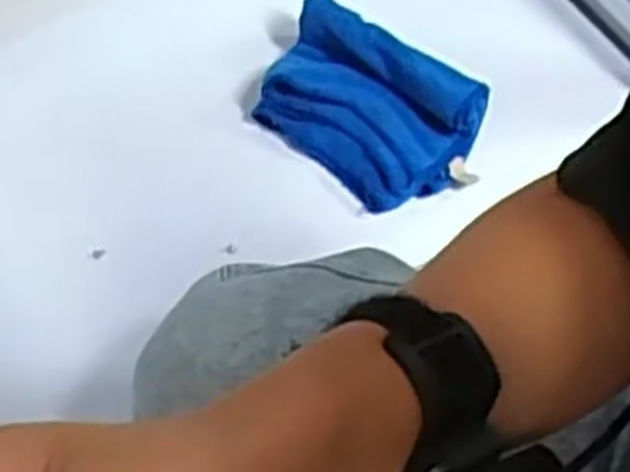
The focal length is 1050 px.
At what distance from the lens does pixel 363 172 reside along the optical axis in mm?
883

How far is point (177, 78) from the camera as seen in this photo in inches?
36.76

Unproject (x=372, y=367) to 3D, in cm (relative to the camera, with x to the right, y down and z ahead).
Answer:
(1.8, 4.2, 33.0)

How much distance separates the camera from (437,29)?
3.369ft

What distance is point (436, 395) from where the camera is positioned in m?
0.35

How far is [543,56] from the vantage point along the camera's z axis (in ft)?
3.37

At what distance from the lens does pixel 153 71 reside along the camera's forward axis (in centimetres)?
92.8

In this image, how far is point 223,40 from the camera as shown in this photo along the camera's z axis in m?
0.96

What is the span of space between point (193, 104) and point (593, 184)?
0.56 m

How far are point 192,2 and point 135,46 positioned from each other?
0.250 feet

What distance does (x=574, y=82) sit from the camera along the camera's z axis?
1.01 meters

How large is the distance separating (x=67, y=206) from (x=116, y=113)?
96mm

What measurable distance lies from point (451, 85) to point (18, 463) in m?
0.66

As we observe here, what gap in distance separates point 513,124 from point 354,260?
0.41 metres

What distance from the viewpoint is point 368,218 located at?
2.900 ft

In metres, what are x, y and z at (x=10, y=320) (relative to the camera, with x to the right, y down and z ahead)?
(-0.245, 0.068, 0.838)

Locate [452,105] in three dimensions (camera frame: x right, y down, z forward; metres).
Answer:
(0.113, -0.108, 0.882)
